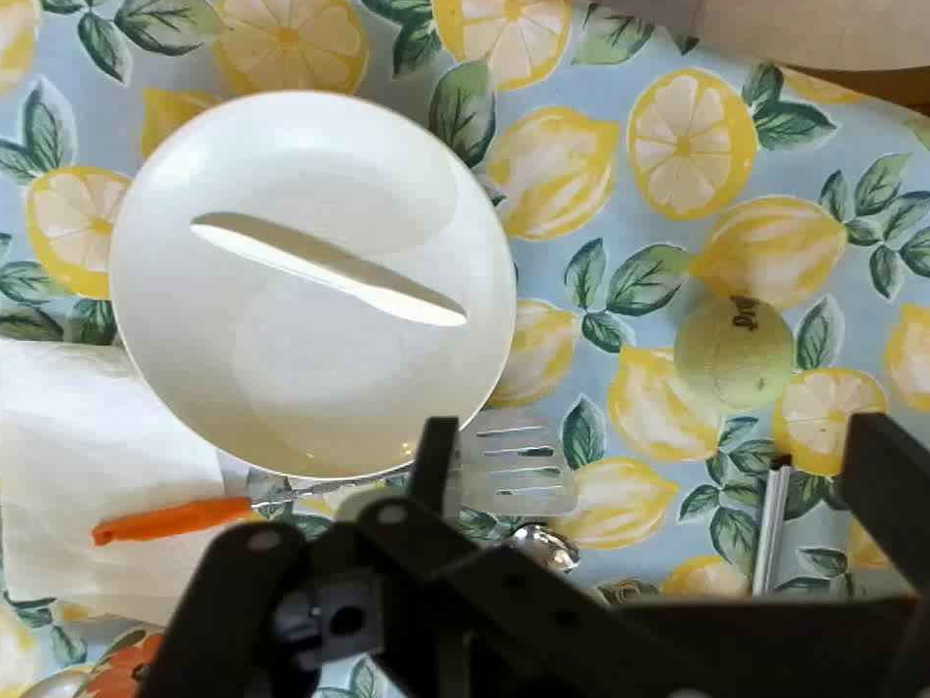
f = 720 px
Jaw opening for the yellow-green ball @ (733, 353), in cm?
It measures about 6.8cm.
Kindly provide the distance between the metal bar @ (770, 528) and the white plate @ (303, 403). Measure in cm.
The distance is about 31.6cm.
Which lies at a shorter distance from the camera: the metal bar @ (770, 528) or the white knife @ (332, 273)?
It's the white knife.
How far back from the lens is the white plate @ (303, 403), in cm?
It's 44.5cm away.
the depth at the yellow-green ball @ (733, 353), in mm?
The depth is 412mm.
